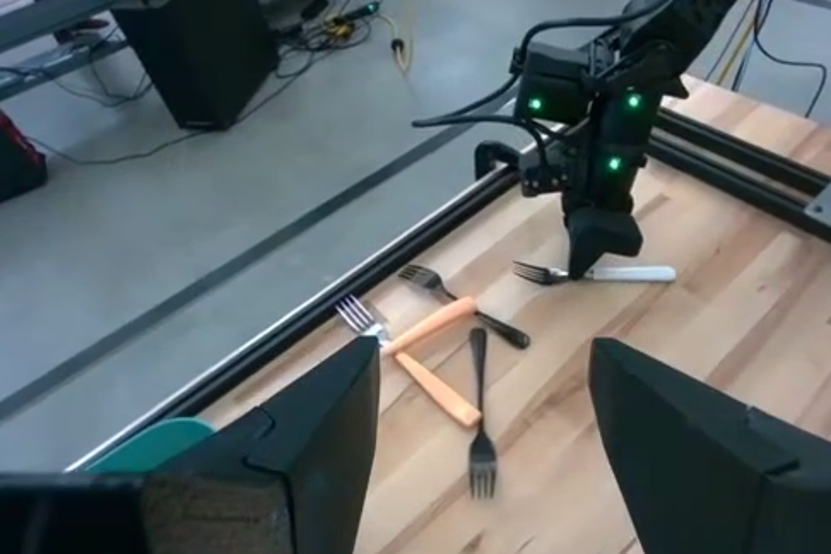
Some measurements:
<question>Counting pixel columns from the left edge, does the teal bin at x=166, y=438 come after the middle column?</question>
<answer>no</answer>
<question>If the left half of the photo were blacked out, could you still see the part of the teal bin at x=166, y=438?</question>
<answer>no</answer>
